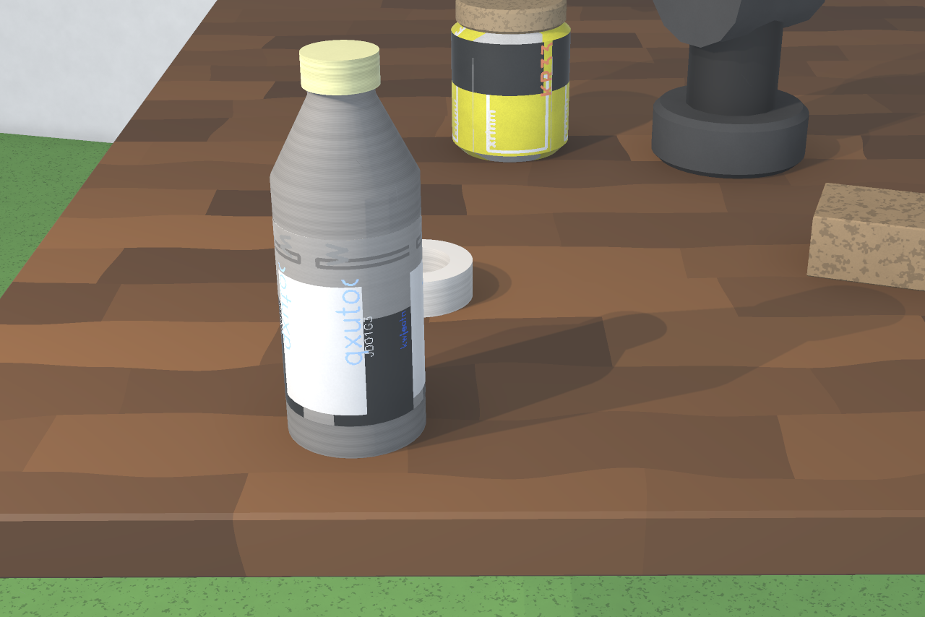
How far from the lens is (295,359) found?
21.67 inches

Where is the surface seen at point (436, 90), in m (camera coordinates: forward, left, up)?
(1.026, 0.020, 0.162)

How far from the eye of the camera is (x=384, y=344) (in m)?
0.541

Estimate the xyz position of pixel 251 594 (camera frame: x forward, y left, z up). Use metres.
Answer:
(1.828, 0.281, -0.379)

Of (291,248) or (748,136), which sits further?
(748,136)

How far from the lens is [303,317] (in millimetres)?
537

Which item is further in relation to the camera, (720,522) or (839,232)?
(839,232)

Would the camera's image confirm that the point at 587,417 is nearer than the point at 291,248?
No

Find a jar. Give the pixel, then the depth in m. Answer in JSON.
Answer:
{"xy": [510, 78], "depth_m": 0.851}

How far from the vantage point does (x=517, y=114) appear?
2.826 feet

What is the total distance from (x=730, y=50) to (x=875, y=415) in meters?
0.318

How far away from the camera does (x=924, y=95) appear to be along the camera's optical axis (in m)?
1.005

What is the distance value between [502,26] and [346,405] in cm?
36.8

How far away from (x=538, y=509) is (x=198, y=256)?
11.86 inches

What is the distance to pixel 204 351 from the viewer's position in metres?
0.646

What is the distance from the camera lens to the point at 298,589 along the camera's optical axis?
1836mm

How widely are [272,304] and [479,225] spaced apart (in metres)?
0.147

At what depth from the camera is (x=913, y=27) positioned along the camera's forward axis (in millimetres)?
1183
